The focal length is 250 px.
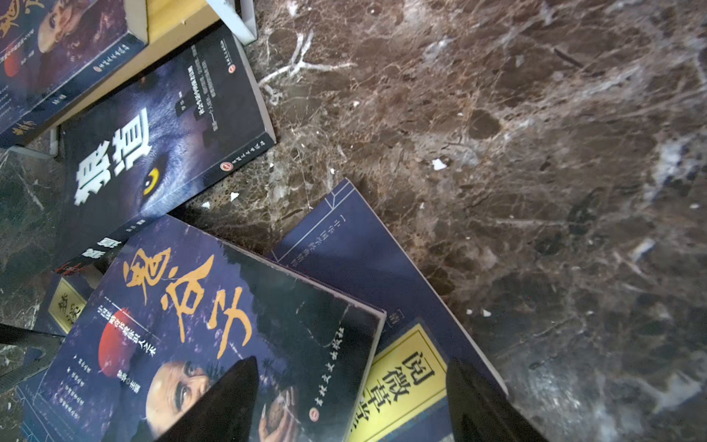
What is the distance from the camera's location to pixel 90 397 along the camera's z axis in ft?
0.53

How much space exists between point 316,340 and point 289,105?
0.498ft

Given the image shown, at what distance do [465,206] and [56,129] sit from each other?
1.369ft

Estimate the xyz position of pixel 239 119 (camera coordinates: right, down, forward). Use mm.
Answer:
(-78, -72, 175)

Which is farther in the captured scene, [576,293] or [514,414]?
[576,293]

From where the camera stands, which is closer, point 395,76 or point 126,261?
point 395,76

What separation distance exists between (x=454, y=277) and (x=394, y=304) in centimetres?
3.6

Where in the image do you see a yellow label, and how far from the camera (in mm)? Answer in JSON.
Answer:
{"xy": [401, 382], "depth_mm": 118}

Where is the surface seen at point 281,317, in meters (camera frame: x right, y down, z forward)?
(-0.038, 0.046, 0.137)

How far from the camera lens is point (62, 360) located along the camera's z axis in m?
0.18

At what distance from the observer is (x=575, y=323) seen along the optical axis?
0.378 ft

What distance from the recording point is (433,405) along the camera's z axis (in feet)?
0.36

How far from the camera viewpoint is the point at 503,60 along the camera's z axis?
13.9 cm

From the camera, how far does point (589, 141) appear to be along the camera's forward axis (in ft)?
0.40

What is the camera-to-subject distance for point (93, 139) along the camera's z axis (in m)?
0.23

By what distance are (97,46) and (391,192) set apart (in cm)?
24.2

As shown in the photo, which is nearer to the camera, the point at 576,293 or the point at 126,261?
the point at 576,293

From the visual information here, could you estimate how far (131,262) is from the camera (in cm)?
18.4
